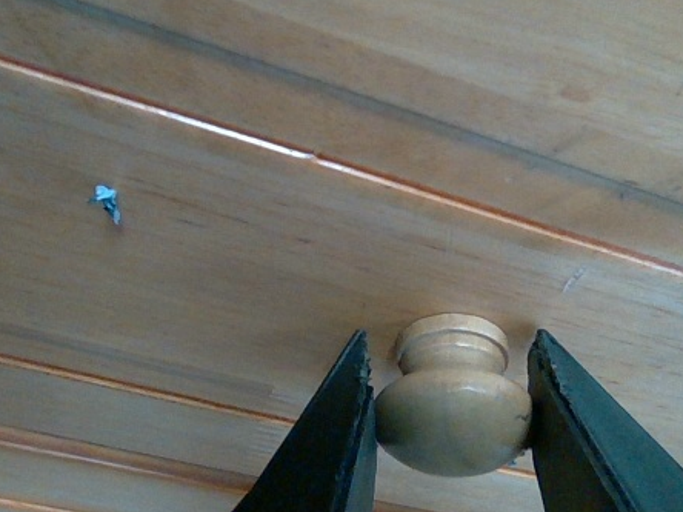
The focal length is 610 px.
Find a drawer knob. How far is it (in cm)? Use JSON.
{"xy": [454, 412], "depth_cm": 8.5}
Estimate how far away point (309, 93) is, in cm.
6.9
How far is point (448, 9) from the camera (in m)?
0.062
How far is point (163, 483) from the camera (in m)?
0.155
